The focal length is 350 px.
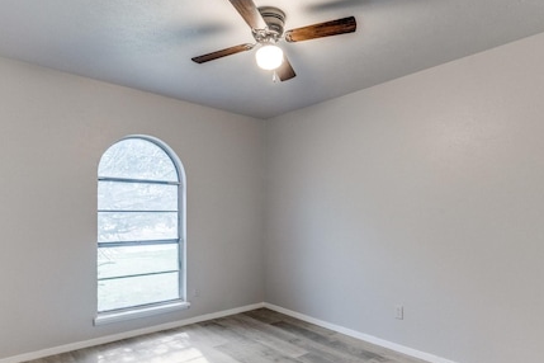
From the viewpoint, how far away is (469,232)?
9.69 feet

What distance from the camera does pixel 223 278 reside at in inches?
173

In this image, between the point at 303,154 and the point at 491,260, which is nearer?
the point at 491,260

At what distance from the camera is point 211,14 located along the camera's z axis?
2.41 meters

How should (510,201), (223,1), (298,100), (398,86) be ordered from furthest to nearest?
(298,100), (398,86), (510,201), (223,1)

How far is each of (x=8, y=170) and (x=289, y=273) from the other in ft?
10.4

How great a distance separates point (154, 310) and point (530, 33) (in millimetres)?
4117

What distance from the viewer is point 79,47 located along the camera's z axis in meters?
2.84

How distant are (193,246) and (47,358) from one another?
69.9 inches

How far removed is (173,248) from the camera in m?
4.12

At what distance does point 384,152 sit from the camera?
359 cm

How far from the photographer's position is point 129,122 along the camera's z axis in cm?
373

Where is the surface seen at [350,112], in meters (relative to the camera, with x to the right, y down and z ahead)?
(0.84, -0.72, 3.91)

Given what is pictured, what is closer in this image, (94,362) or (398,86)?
(94,362)

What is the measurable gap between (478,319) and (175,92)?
3552 mm

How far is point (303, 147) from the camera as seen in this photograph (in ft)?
14.5

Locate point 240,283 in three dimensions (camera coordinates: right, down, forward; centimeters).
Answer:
(-43, 136, 454)

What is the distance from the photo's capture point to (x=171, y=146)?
4.05 m

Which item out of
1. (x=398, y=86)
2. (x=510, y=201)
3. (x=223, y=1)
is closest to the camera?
(x=223, y=1)

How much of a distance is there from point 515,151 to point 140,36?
293 cm

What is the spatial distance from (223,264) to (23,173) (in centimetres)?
235

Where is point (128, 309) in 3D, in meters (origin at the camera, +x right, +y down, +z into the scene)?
(-1.55, 1.38, 3.64)

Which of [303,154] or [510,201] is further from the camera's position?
[303,154]
